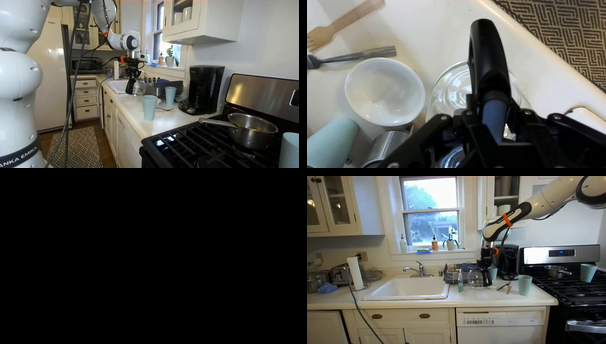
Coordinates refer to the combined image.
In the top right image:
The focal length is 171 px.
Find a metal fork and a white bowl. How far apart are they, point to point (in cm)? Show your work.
Metal fork: at (377, 52), depth ≈ 30.2 cm
White bowl: at (385, 93), depth ≈ 33.8 cm
Gap across the image ≈ 7.4 cm
Depth gap = 33.8 - 30.2 = 3.6 cm
Straight-line distance = √(gap across the image² + depth gap²) = √(7.4² + 3.6²) = 8.2 cm
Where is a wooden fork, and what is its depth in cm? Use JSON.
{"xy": [341, 23], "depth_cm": 28.0}
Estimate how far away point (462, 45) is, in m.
0.311
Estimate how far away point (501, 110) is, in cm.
13.4
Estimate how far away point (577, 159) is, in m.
0.107
